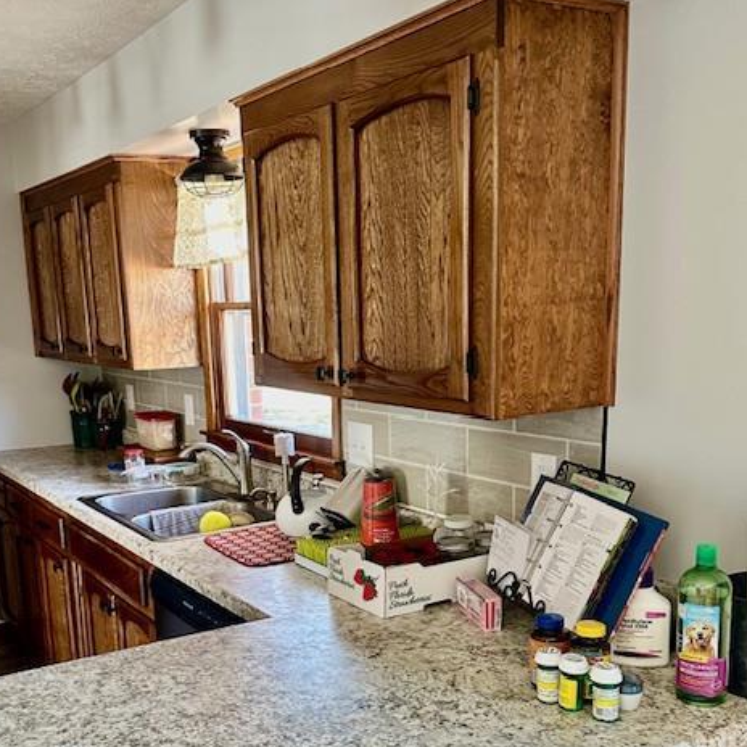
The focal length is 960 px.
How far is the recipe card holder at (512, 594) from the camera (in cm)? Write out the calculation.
Edge pixels: (487, 570), (545, 612)
Real size: about 14.4 cm
Apparent size = sqrt((545 - 487)^2 + (612 - 570)^2) = 72 px
Distance from the camera = focal length * real size / apparent size = 960 * 14.4 / 72 = 192.0 cm
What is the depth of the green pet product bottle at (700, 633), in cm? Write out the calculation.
Edge pixels: (705, 543), (702, 704)
Real size: about 25.3 cm
Apparent size = sqrt((705 - 702)^2 + (704 - 543)^2) = 161 px
Distance from the camera = focal length * real size / apparent size = 960 * 25.3 / 161 = 150.9 cm
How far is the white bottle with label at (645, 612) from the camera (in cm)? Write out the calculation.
Edge pixels: (651, 568), (646, 668)
Real size: about 17.4 cm
Apparent size = sqrt((651 - 646)^2 + (668 - 568)^2) = 100 px
Distance from the camera = focal length * real size / apparent size = 960 * 17.4 / 100 = 167.0 cm
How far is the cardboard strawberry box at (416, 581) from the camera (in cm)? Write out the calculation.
Edge pixels: (327, 567), (484, 578)
Real size: about 32.8 cm
Apparent size = sqrt((484 - 327)^2 + (578 - 567)^2) = 157 px
Distance from the camera = focal length * real size / apparent size = 960 * 32.8 / 157 = 200.6 cm
